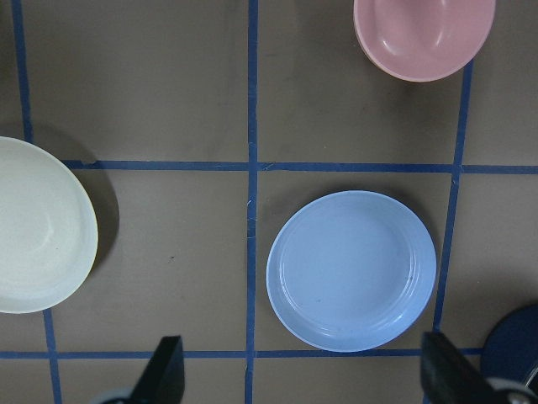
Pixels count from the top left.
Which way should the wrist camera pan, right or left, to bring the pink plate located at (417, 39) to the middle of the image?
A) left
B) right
B
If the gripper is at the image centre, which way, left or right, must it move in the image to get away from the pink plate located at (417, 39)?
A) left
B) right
A
